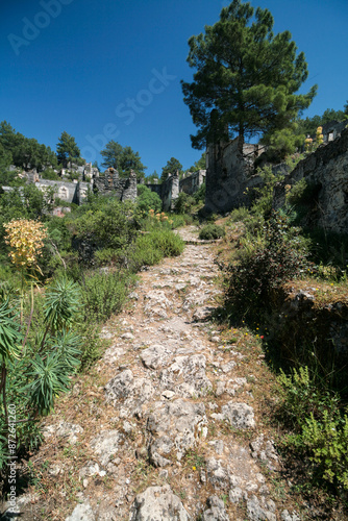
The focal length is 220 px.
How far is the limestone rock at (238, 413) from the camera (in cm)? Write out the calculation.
Opposite edges: (222, 415), (254, 415)
True span ≈ 32.7 cm
Span in pixels = 254 − 222 = 32 px
Distance = focal length × true span / span in pixels = 220 × 32.7 / 32 = 224.8 cm
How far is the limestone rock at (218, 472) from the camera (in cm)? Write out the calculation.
Opposite edges: (212, 456), (216, 486)
True span ≈ 24.7 cm
Span in pixels = √((216 − 212)² + (486 − 456)²) = 30 px
Distance = focal length × true span / span in pixels = 220 × 24.7 / 30 = 181.1 cm
